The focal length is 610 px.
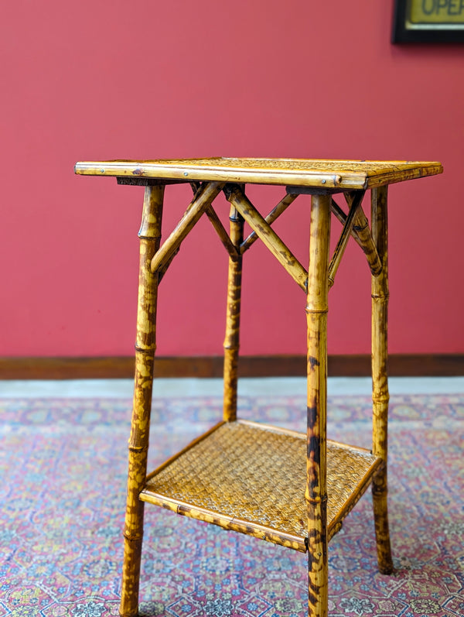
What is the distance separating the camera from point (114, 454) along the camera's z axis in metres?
2.26

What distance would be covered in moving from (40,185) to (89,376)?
35.2 inches

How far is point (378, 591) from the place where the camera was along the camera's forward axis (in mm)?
1599

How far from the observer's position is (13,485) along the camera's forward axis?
2068mm

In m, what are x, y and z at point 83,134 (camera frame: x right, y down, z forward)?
(-0.64, -0.75, 2.60)

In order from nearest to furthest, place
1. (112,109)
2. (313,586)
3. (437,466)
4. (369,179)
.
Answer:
(369,179) → (313,586) → (437,466) → (112,109)

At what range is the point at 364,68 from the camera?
2557 millimetres

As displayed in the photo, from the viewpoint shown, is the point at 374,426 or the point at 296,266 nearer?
the point at 296,266

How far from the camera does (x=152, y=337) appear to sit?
1.36 m

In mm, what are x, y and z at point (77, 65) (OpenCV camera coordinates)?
(-645, -1015, 2537)

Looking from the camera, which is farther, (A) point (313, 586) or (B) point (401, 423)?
(B) point (401, 423)

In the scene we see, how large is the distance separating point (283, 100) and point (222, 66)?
0.29 meters

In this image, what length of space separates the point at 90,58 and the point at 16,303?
3.68 feet

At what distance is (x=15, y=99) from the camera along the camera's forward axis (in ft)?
8.43

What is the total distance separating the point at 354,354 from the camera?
2.85 meters

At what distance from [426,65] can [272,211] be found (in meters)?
1.45

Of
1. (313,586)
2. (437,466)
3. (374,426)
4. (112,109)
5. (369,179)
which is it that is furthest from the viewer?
(112,109)

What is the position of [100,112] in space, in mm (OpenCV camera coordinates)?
(-558, -833, 2582)

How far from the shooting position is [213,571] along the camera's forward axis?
1.67m

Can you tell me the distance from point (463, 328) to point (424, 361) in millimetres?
238

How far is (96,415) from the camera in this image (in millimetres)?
2568

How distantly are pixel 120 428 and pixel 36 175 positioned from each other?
3.78 feet

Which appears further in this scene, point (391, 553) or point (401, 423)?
point (401, 423)
